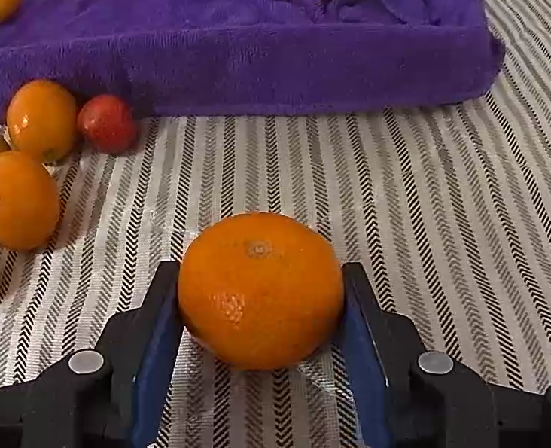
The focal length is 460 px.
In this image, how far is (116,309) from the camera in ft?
0.447

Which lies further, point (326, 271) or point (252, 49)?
point (252, 49)

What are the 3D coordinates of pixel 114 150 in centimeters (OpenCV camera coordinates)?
(-6.2, -2.7, 17.0)

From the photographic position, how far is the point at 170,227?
0.153 meters

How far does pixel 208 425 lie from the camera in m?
0.115

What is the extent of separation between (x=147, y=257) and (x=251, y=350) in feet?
0.197

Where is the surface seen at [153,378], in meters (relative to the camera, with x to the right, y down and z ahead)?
(-0.023, 0.030, 0.083)

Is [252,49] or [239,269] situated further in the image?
[252,49]

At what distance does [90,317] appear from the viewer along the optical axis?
134mm

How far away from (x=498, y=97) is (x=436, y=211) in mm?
72

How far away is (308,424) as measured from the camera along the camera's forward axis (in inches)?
4.48

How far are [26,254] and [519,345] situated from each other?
0.164 meters

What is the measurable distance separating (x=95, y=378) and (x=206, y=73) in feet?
0.395

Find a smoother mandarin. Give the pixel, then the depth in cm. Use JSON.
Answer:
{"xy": [261, 289], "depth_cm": 10.1}

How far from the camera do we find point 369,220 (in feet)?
0.491

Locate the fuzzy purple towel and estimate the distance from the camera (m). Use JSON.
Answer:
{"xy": [214, 5], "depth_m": 0.221}

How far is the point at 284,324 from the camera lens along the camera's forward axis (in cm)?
10.1

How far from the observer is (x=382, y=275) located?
0.454 ft
